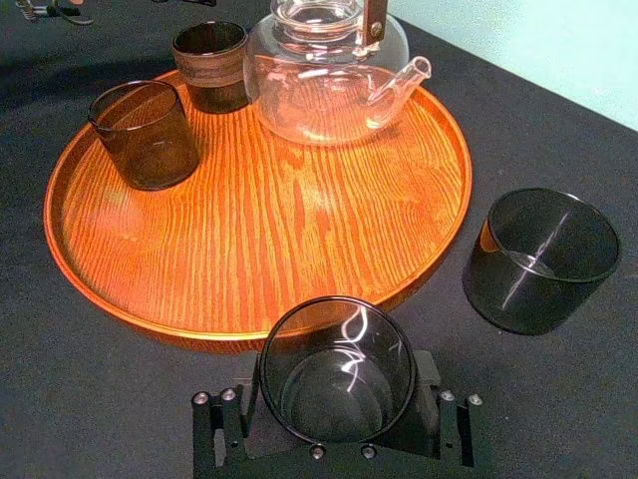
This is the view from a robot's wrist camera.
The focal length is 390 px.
**Question:** Locate the tray with one point.
**Answer:** (x=298, y=220)

**Question:** How far is the spot at (x=325, y=236) from me, looking through this camera? Reply in plain English.
**Answer:** Its depth is about 278 mm.

**Question:** What's the range from the camera to the spot at (x=29, y=335)? Reply in plain English.
**Answer:** Maybe 240 mm.

